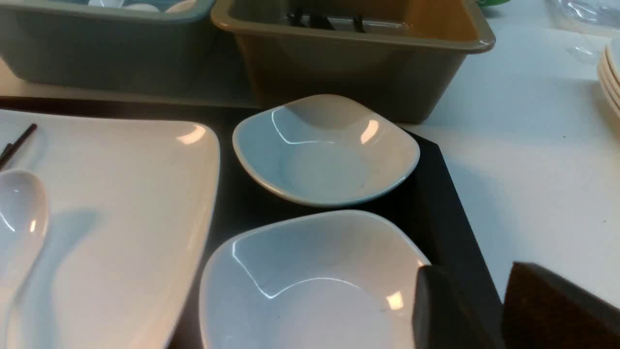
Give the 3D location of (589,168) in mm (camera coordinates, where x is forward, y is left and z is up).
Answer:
(390, -239, 12)

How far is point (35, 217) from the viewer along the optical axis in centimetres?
29.0

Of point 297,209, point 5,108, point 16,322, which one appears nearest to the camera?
point 16,322

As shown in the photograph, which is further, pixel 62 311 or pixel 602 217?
pixel 602 217

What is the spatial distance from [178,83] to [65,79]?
0.360 feet

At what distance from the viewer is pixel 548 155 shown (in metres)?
0.401

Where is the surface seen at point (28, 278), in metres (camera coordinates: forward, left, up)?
(0.257, 0.170, -0.056)

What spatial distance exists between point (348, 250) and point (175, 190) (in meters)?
0.136

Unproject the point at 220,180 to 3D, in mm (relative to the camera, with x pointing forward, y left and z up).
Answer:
(334, 75, 2)

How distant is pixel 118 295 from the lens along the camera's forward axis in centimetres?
25.1

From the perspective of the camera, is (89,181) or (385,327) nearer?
(385,327)

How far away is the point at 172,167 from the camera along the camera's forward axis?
0.334 metres

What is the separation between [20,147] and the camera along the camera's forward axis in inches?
13.42

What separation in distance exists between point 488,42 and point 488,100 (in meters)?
0.127

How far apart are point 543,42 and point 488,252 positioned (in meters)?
0.408

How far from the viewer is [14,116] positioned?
0.351m

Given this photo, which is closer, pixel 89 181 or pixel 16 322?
pixel 16 322

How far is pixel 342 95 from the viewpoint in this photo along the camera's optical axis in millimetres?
401

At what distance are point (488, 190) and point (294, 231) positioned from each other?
0.180m

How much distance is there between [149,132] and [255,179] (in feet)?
0.365

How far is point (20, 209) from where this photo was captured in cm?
29.2

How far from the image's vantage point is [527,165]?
1.272ft

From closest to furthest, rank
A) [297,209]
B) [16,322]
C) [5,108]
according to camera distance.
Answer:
[16,322] < [297,209] < [5,108]
